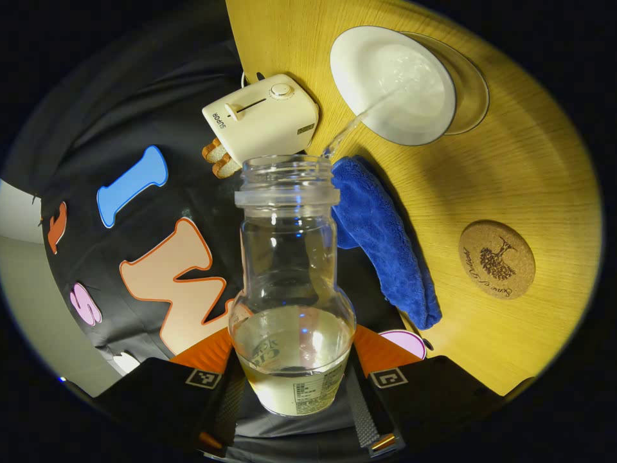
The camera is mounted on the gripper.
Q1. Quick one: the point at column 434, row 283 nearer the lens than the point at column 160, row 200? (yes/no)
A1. yes

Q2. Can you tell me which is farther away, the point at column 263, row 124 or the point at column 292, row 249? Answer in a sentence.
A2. Of the pair the point at column 263, row 124 and the point at column 292, row 249, the one farther out is the point at column 263, row 124.

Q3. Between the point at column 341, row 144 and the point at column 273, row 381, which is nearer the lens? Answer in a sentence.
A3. The point at column 273, row 381 and the point at column 341, row 144 differ in depth, and the closer of them is the point at column 273, row 381.

